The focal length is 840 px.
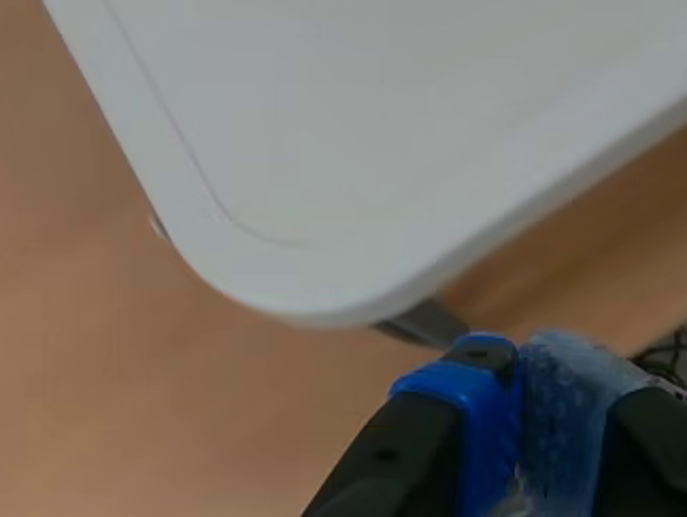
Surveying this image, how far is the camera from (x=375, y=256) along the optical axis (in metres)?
0.261

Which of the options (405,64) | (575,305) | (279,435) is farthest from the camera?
(279,435)

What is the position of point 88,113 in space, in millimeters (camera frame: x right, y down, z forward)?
(-173, -97, 608)

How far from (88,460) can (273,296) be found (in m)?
0.330

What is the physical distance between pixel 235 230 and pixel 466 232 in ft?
0.241

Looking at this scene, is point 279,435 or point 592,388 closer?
point 592,388

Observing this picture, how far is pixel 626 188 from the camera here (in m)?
0.465

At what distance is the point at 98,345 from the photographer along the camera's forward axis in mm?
561

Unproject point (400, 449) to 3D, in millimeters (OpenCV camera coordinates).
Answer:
(7, 22, 94)

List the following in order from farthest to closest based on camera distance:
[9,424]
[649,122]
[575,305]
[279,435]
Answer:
1. [9,424]
2. [279,435]
3. [575,305]
4. [649,122]

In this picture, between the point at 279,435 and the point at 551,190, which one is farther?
the point at 279,435

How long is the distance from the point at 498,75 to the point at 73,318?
398 mm

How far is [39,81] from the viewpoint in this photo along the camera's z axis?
2.054 feet

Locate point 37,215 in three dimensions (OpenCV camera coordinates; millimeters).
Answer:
(-206, -27, 600)

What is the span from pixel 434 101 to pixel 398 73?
0.015m

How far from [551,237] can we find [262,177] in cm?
24.7

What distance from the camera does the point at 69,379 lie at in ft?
1.843

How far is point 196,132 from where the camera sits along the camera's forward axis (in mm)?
286

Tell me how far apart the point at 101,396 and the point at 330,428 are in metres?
0.158

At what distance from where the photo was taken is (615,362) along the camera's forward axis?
0.115 metres

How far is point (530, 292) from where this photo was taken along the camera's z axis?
472 millimetres

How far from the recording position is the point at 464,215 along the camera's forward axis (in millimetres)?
256

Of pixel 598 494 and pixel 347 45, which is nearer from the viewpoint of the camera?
pixel 598 494
